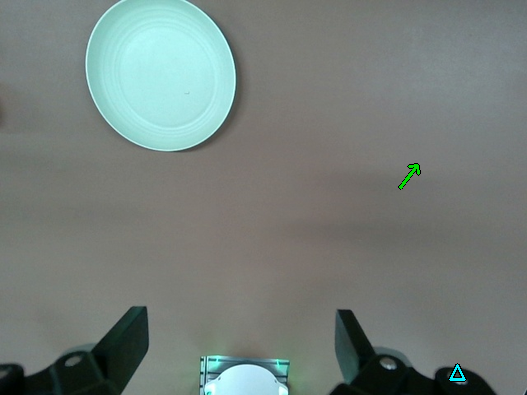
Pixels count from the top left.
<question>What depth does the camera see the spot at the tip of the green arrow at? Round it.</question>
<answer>approximately 57 centimeters</answer>
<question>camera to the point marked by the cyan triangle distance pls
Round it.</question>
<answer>approximately 10 centimeters</answer>
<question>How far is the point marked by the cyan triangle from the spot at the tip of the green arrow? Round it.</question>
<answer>approximately 53 centimeters</answer>
